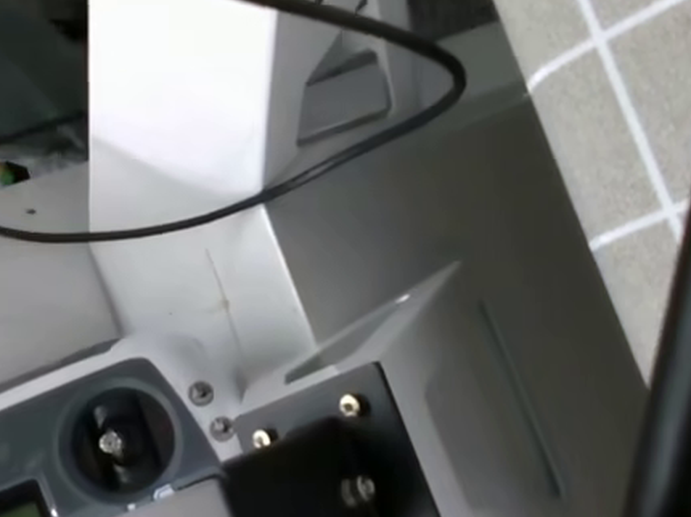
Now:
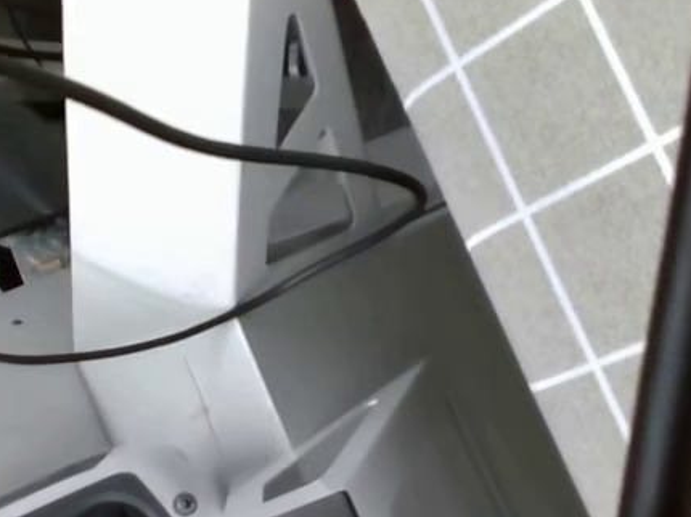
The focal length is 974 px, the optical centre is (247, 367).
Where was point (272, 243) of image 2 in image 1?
[304, 130]
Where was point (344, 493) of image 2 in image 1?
[377, 364]
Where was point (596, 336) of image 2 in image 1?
[674, 178]
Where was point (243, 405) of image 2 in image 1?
[266, 297]
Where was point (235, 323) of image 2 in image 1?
[261, 210]
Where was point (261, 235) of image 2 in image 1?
[293, 113]
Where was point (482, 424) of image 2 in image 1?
[517, 333]
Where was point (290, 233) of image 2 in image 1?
[324, 126]
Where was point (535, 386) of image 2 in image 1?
[597, 241]
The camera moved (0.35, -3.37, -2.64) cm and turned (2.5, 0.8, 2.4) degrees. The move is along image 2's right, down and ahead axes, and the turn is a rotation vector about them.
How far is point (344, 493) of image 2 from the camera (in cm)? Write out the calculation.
In image 1: (377, 364)
Lens distortion: small
Without the rotation = (377, 364) rotated by (-2.5, -0.8, -2.4) degrees = (364, 401)
Parallax in y = 401 − 493 = -92 px
Pixels from centre = 401 − 367 = 34 px
Depth = (focal length × move down − pixels from centre × move ahead) / parallax = (974 × (-3.37) − 34 × (-2.64)) / (-92) = (-3282.38 − (-89.76)) / (-92) = -3192.62 / (-92) = 34.7 cm
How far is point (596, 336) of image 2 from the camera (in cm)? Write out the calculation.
In image 1: (674, 178)
Lens distortion: small
Without the rotation = (674, 178) rotated by (-2.5, -0.8, -2.4) degrees = (647, 206)
Parallax in y = 206 − 336 = -130 px
Pixels from centre = 206 − 367 = -161 px
Depth = (focal length × move down − pixels from centre × move ahead) / parallax = (974 × (-3.37) − (-161) × (-2.64)) / (-130) = (-3282.38 − 425.04) / (-130) = -3707.42 / (-130) = 28.5 cm
